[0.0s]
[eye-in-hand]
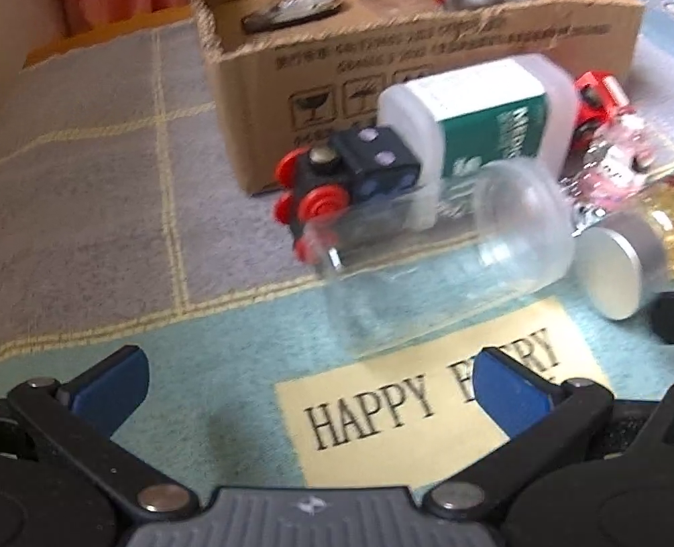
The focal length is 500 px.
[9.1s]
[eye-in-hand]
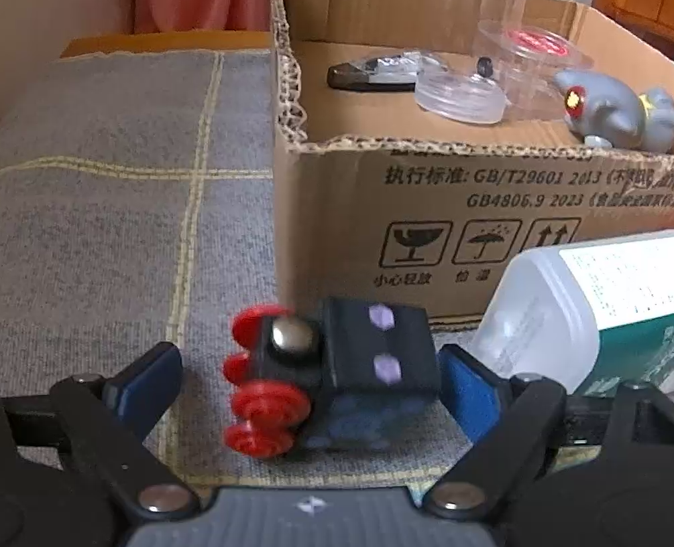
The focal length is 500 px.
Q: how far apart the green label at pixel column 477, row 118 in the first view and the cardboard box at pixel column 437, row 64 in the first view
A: Around 4.9 centimetres.
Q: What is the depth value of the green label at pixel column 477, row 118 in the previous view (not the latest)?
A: Around 18.1 centimetres.
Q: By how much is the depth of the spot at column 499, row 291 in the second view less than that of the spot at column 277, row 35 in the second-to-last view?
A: 17.6 centimetres.
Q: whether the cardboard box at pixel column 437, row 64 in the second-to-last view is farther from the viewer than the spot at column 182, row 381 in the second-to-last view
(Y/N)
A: Y.
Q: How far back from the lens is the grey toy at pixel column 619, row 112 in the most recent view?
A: Around 21.6 centimetres.
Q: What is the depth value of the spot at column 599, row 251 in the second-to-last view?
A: Around 18.5 centimetres.
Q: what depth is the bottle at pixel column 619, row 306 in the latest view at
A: Around 11.8 centimetres.
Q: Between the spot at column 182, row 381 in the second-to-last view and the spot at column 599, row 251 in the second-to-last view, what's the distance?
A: Around 17.3 centimetres.
